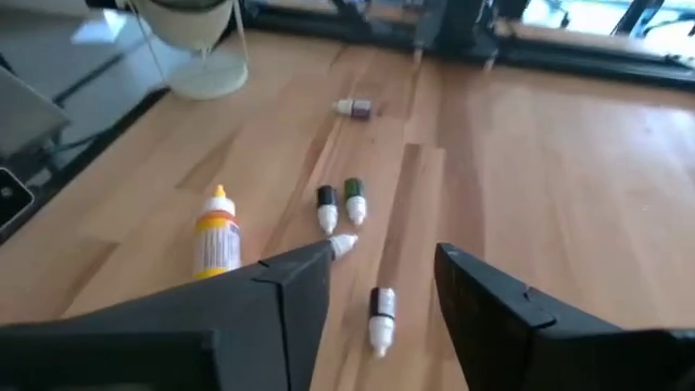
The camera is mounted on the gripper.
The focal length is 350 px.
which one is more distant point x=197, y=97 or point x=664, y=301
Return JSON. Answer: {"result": "point x=197, y=97"}
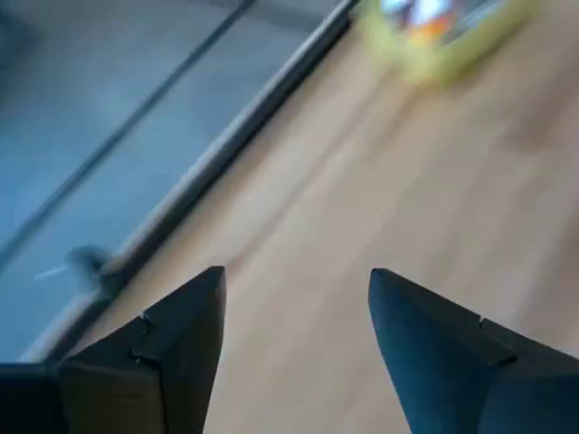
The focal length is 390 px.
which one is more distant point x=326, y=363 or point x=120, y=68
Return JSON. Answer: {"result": "point x=120, y=68"}
